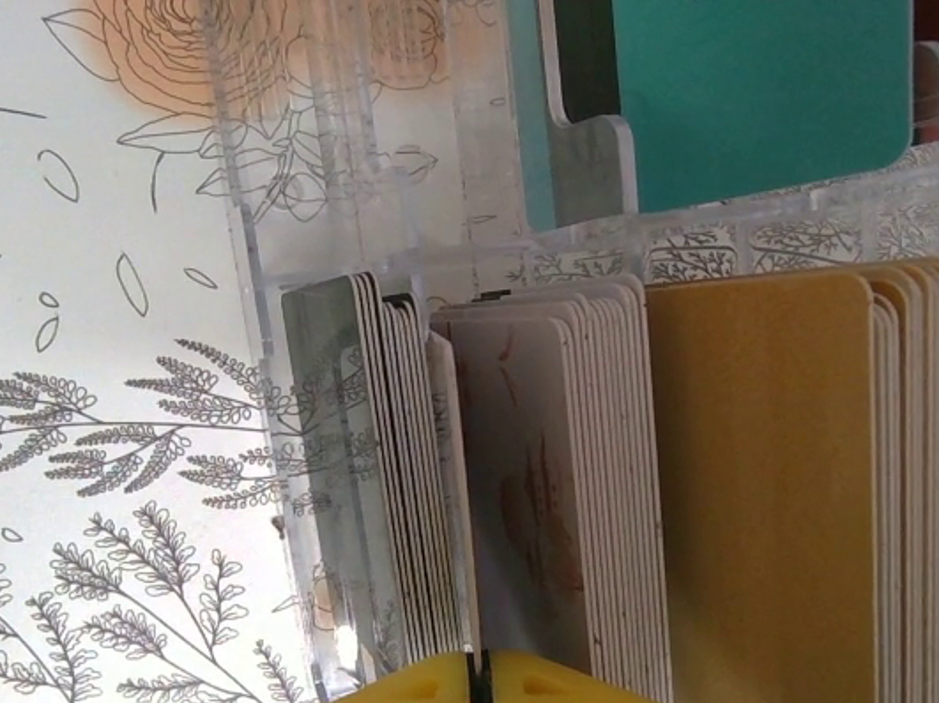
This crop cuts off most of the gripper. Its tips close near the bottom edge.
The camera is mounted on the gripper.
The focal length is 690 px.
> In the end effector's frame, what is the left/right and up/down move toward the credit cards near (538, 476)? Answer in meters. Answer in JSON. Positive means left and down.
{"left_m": -0.008, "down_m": -0.026}
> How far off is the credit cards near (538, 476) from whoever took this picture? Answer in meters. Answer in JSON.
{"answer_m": 0.092}
